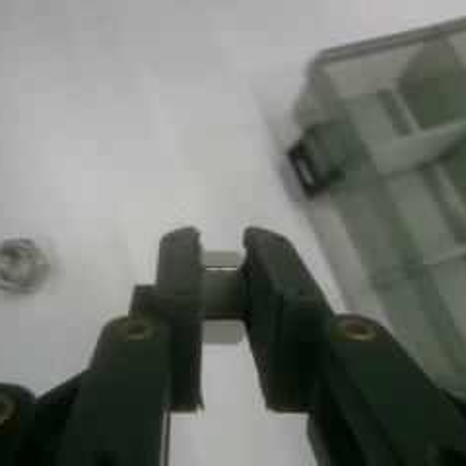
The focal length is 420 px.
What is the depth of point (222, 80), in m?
0.222
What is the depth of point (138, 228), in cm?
19.4
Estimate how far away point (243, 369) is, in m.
0.177
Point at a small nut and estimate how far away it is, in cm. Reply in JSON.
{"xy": [18, 261], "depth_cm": 18.1}
